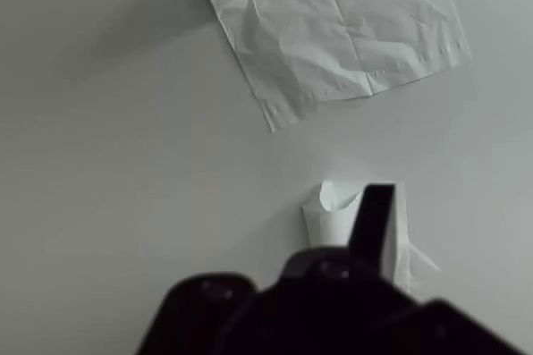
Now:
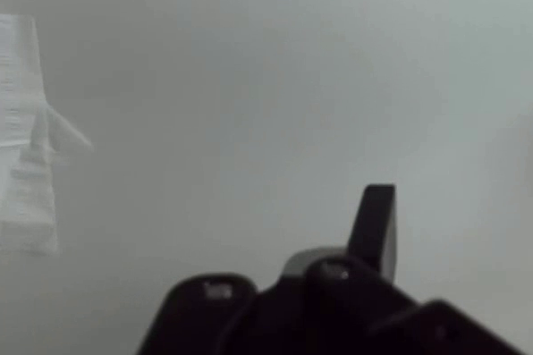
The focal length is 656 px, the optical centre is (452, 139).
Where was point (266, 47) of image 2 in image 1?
out of view
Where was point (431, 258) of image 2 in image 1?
out of view
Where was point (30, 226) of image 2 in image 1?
hidden
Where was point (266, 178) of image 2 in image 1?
out of view
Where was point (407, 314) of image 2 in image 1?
on the gripper
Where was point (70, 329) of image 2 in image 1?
out of view
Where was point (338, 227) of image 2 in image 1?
out of view
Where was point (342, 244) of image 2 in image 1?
out of view
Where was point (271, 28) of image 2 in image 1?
out of view
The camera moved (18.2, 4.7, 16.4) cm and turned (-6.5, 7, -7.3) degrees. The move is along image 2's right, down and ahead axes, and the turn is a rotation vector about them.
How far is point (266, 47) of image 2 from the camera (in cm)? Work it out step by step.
In image 1: out of view, so can't triangulate
Estimated depth ≈ 51.8 cm
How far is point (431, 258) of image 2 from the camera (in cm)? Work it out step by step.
In image 1: out of view, so can't triangulate
Estimated depth ≈ 62.1 cm
